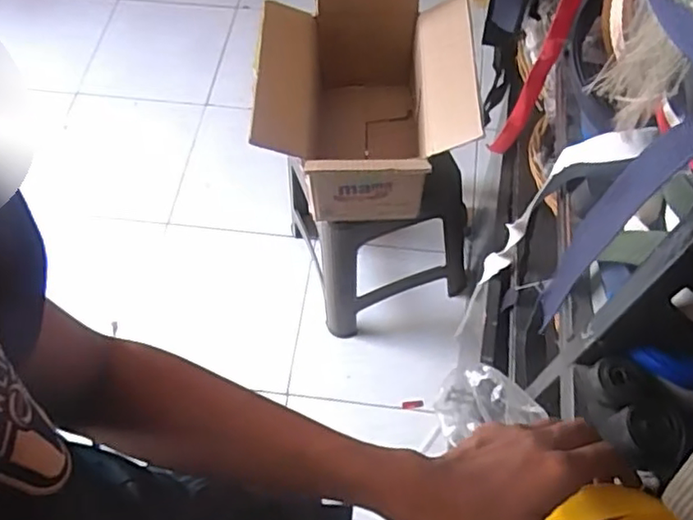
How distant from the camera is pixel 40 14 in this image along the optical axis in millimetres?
2016

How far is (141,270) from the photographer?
1.642 metres

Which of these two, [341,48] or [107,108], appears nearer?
[341,48]

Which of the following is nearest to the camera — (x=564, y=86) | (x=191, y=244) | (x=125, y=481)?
(x=125, y=481)

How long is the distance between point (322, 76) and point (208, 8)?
1.001 meters

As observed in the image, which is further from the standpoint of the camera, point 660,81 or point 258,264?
point 258,264

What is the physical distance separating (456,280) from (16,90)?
1.404m

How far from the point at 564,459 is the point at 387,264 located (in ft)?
3.955

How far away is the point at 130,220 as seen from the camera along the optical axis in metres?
1.603

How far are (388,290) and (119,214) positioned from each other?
763 mm

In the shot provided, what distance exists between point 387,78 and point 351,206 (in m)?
0.301

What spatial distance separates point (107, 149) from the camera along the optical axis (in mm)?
1700

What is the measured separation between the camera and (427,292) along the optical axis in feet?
4.795

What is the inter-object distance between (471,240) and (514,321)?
2.373ft

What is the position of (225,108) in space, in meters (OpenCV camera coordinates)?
(-0.354, -0.449, 1.776)

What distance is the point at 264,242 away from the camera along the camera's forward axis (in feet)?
5.219

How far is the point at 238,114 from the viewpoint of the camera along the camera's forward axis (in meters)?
1.785

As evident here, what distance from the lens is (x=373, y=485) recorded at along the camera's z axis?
0.375m

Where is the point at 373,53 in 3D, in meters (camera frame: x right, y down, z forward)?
(0.050, -0.379, 1.089)

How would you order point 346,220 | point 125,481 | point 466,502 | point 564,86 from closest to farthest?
point 466,502, point 125,481, point 564,86, point 346,220

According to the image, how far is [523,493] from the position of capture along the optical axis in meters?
0.353

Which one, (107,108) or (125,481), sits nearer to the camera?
(125,481)

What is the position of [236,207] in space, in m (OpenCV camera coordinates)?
(-0.292, -0.144, 1.639)
